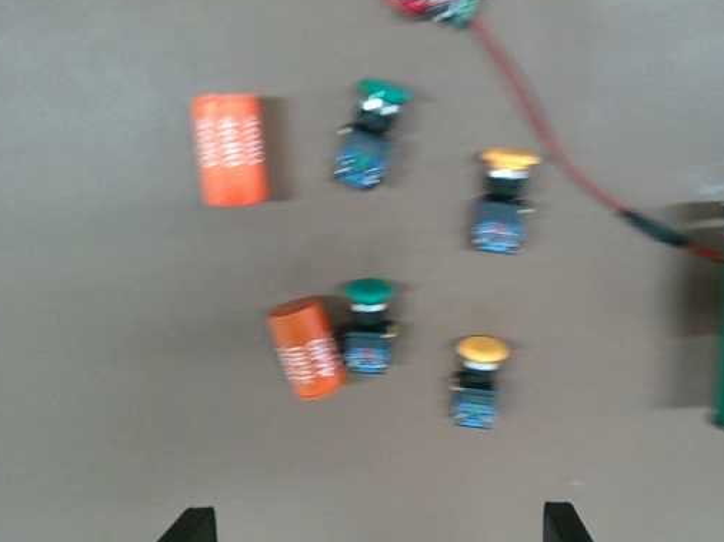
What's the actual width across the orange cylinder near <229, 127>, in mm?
51 millimetres

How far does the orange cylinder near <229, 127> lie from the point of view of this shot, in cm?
40.8 centimetres

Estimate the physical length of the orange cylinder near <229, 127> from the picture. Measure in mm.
81 millimetres

